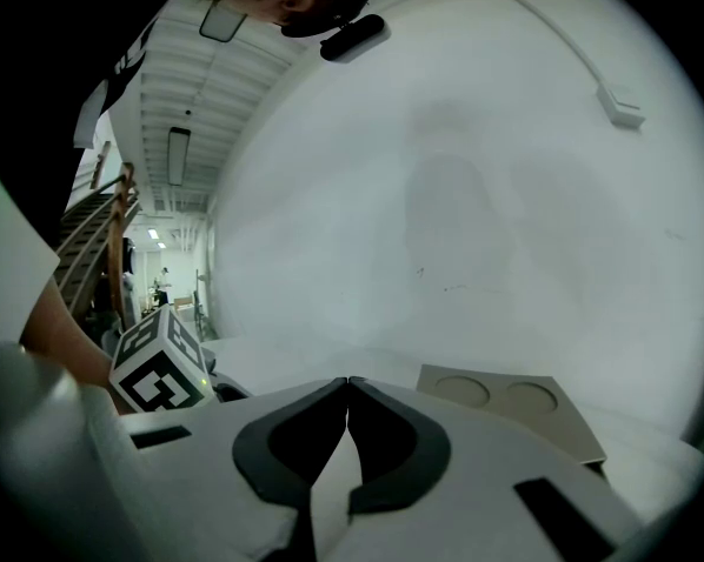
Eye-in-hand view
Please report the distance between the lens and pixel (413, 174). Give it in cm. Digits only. 37.8
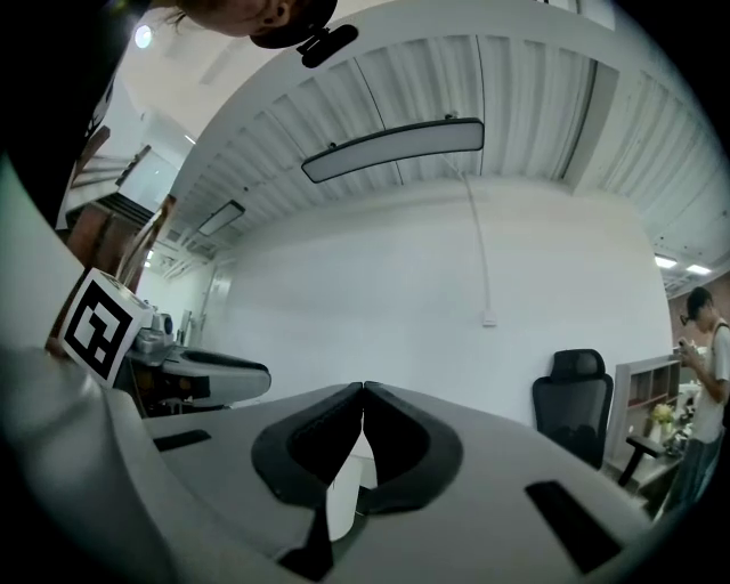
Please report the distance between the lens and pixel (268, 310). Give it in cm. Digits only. 163.8
